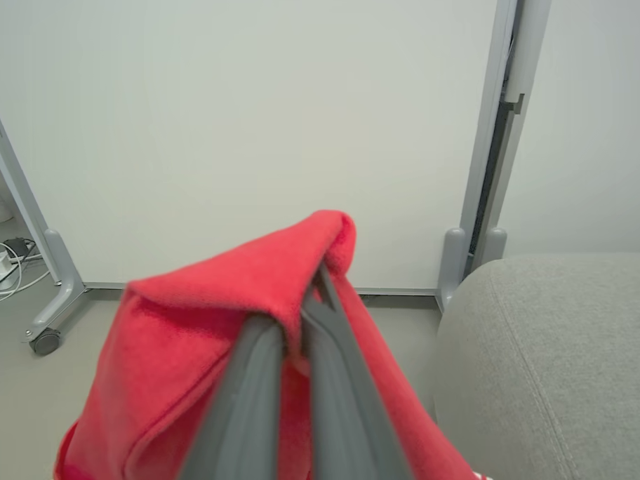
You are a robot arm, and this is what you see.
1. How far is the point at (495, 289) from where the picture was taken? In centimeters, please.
Approximately 41.5 cm.
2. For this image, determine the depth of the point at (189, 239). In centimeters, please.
Depth: 78.2 cm.
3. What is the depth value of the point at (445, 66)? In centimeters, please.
The camera is 56.7 cm from the point at (445, 66).
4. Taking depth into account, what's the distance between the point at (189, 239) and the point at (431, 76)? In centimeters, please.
Approximately 59.6 cm.
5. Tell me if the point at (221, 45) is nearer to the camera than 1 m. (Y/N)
Y
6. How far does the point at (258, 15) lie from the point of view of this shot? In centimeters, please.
Roughly 54.4 cm.
